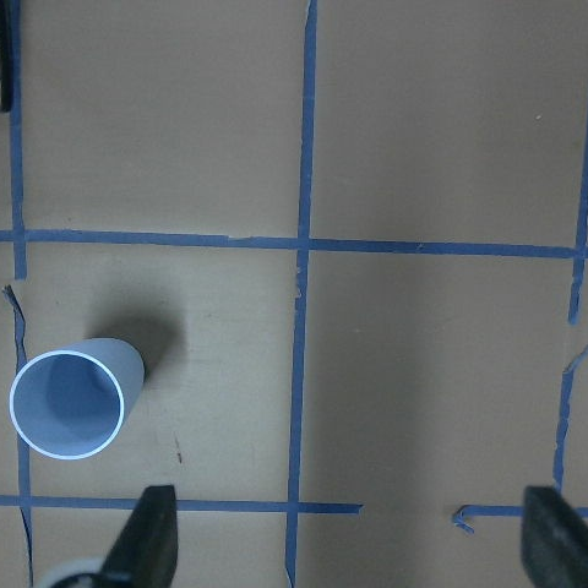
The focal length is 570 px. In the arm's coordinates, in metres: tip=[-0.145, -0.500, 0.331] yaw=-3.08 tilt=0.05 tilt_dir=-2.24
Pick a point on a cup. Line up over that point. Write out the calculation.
Cup: at (72, 397)
Going straight down, the gripper lands at: (306, 332)
Offset right in the picture: about -0.193 m
Offset up in the picture: about -0.044 m
Picture right, in the arm's axes = (cos(yaw), sin(yaw)) = (cos(-3.08), sin(-3.08)) = (-0.998, -0.062)
Picture up, in the arm's axes = (-sin(yaw), cos(yaw)) = (0.062, -0.998)
Move = offset right * picture right + offset up * picture up = -0.193 * (-0.998, -0.062) + (-0.044) * (0.062, -0.998) = (0.190, 0.056) m
Goal = tip + move = (-0.145, -0.500) + (0.190, 0.056) = (0.045, -0.444) m
Distance to move = sqrt(0.190^2 + 0.056^2) = 0.198 m
Lined up to begin with (within 0.02 m)? 0.198 >= 0.02, so no
